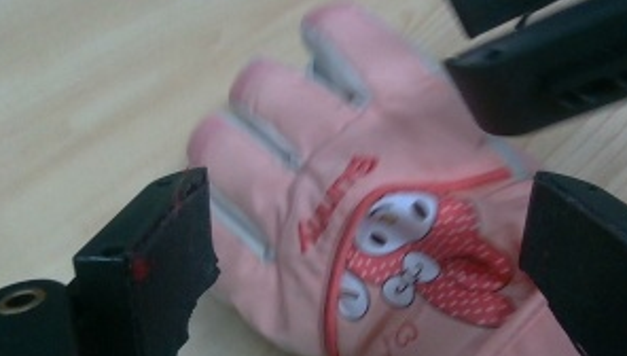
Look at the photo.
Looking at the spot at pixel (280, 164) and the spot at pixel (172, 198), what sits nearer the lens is the spot at pixel (172, 198).
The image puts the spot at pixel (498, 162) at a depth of 13 cm.
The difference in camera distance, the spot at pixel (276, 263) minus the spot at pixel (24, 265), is -5 cm.
